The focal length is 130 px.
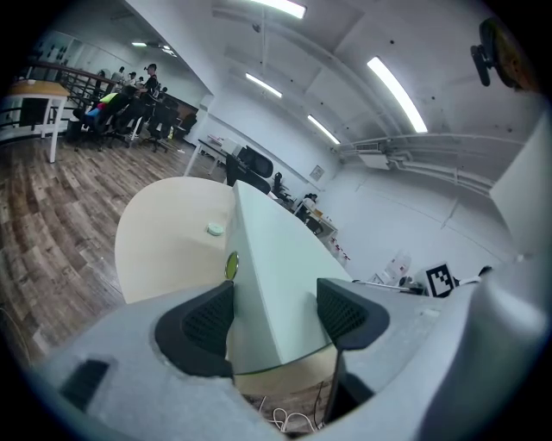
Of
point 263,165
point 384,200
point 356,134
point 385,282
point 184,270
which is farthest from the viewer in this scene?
point 356,134

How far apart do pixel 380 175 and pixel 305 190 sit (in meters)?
2.877

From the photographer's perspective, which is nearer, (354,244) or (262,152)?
(354,244)

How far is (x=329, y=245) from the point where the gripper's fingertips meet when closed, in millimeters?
3271

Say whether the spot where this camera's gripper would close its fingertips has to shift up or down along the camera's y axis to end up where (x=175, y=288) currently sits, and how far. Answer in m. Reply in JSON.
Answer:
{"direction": "down", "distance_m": 0.075}

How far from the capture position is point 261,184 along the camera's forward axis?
1006 mm

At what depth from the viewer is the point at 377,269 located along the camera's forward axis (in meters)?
1.976

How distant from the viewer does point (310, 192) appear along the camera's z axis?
210.89 inches

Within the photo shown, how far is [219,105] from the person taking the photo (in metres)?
3.765

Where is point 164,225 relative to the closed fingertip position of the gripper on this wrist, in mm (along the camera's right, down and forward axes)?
(-285, -30, 158)

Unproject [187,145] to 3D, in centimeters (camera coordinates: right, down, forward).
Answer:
(-324.2, -259.6, 394.7)

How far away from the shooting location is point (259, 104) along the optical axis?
3888mm

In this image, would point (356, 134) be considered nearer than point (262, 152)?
Yes

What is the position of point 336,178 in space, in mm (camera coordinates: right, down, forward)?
(2445, -1498, 4836)

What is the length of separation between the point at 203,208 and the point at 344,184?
474.9 cm

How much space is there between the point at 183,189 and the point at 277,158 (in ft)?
15.783

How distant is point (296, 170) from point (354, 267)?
12.945 ft

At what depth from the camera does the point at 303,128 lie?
4337 millimetres

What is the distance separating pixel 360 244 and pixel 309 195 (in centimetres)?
307.2

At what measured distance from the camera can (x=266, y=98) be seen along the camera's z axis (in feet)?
12.494

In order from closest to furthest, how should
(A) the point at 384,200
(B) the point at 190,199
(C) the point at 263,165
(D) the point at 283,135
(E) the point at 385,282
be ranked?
(B) the point at 190,199
(C) the point at 263,165
(E) the point at 385,282
(A) the point at 384,200
(D) the point at 283,135

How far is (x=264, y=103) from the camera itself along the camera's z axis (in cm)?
388.7

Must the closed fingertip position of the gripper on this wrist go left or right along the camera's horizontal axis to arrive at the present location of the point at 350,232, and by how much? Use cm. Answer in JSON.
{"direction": "right", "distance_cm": 188.3}

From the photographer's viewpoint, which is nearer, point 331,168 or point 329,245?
point 329,245

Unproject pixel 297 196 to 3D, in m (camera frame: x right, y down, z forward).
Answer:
(0.903, -0.812, 5.389)

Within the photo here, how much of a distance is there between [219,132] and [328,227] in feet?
16.701

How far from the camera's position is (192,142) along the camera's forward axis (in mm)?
4215
